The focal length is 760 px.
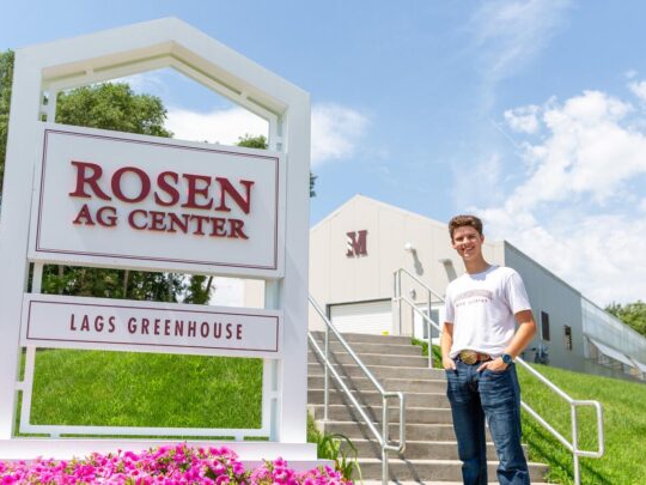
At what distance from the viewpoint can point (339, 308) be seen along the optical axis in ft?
67.0

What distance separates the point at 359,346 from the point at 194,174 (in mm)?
5195

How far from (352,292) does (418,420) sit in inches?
500

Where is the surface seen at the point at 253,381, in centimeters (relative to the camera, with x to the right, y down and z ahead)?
(-77, 153, 842)

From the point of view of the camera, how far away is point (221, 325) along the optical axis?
4.56 metres

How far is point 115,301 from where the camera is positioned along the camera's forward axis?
4.40 meters

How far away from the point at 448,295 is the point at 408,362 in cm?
520

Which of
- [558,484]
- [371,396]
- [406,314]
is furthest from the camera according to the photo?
[406,314]

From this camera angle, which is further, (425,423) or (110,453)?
(425,423)

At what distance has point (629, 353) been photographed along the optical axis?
3298 centimetres

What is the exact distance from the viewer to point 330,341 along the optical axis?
9433mm

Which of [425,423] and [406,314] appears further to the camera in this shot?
[406,314]

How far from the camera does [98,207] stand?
180 inches

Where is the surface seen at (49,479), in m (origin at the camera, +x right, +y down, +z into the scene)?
(-1.30, 1.13, 3.68)

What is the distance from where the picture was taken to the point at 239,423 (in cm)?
737

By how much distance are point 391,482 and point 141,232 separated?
2944 millimetres

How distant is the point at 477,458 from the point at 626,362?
2785 centimetres

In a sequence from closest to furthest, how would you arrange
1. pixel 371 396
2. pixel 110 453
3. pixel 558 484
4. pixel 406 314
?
pixel 110 453, pixel 558 484, pixel 371 396, pixel 406 314

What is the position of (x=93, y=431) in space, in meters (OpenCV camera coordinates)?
(-1.35, 1.12, 4.54)

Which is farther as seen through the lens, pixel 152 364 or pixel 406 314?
pixel 406 314

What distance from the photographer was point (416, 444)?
258 inches

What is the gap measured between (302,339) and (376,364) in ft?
14.2

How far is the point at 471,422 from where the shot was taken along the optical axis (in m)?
4.03
